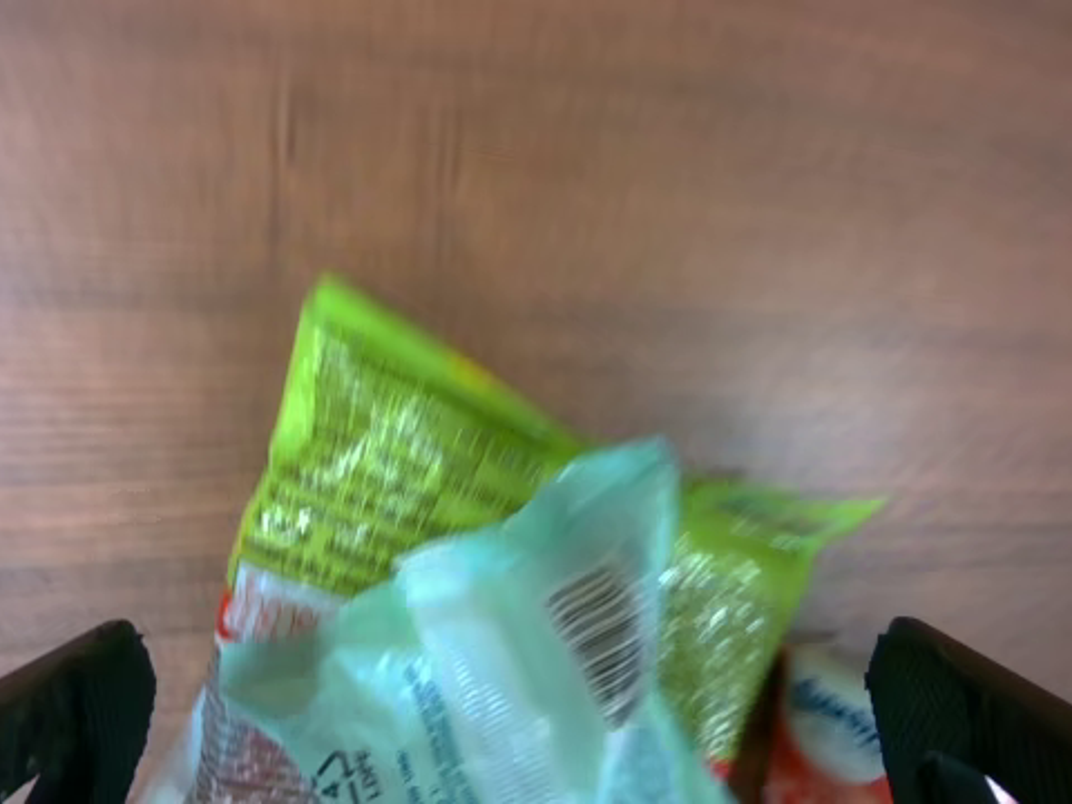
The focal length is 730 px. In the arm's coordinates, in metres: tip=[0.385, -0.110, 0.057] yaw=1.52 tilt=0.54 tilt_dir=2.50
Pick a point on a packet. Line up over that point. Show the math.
Packet: pixel (465, 693)
Where the gripper would land: (458, 604)
Offset right in the picture ≈ 0.002 m
Offset up in the picture ≈ -0.015 m
Picture right, in the arm's axes = (cos(yaw), sin(yaw)) = (cos(1.52), sin(1.52)) = (0.051, 0.999)
Picture up, in the arm's axes = (-sin(yaw), cos(yaw)) = (-0.999, 0.051)
Move = offset right × picture right + offset up × picture up = 0.002 × (0.051, 0.999) + (-0.015) × (-0.999, 0.051) = (0.015, 0.001) m
Target = tip + move = (0.385, -0.110) + (0.015, 0.001) = (0.400, -0.109) m
Length of the move = √(0.015² + 0.001²) = 0.015 m
Lined up before moving (within 0.02 m)? 0.015 < 0.02, so yes
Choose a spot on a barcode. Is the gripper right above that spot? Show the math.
Barcode: pixel (595, 606)
Where the gripper would land: (458, 604)
Offset right in the picture ≈ 0.023 m
Offset up in the picture ≈ -0.001 m
Picture right, in the arm's axes = (cos(yaw), sin(yaw)) = (cos(1.52), sin(1.52)) = (0.051, 0.999)
Picture up, in the arm's axes = (-sin(yaw), cos(yaw)) = (-0.999, 0.051)
Move = offset right × picture right + offset up × picture up = 0.023 × (0.051, 0.999) + (-0.001) × (-0.999, 0.051) = (0.002, 0.023) m
Target = tip + move = (0.385, -0.110) + (0.002, 0.023) = (0.387, -0.087) m
Length of the move = √(0.002² + 0.023²) = 0.023 m
Lined up (within 0.02 m)? 0.023 ≥ 0.02, so no
